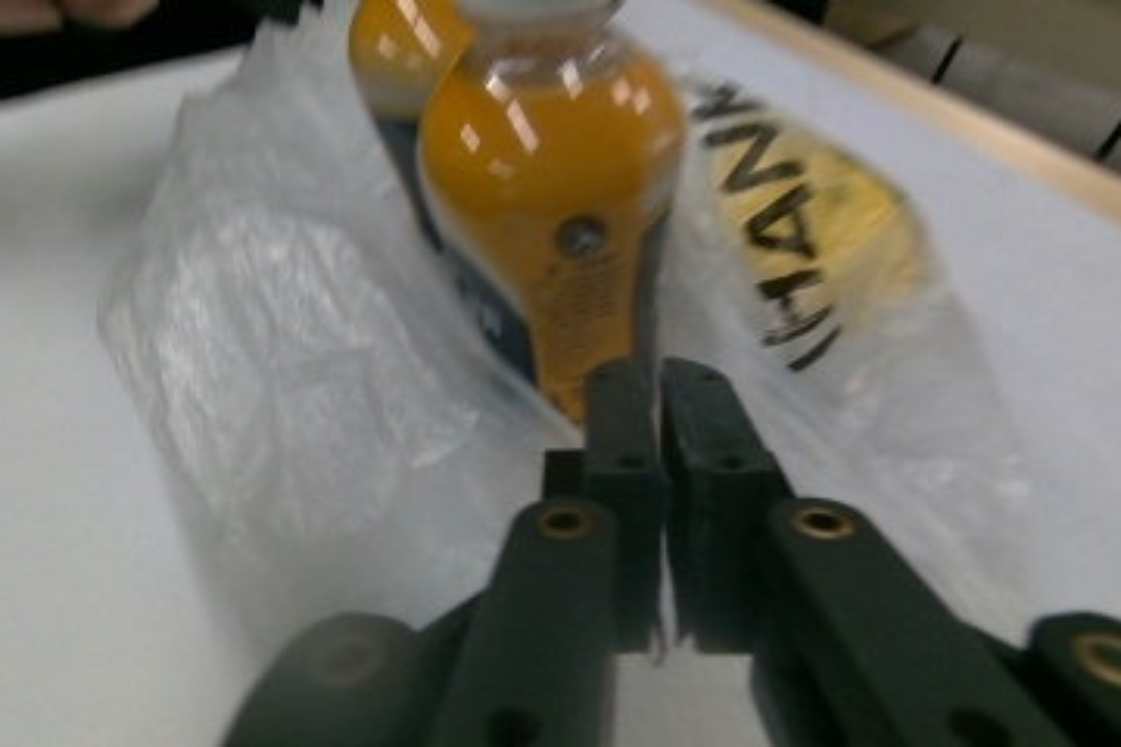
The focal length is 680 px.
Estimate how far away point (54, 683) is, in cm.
20.1
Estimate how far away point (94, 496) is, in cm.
24.4
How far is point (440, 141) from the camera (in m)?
0.136
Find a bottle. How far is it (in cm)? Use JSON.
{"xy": [552, 119], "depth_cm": 13.0}
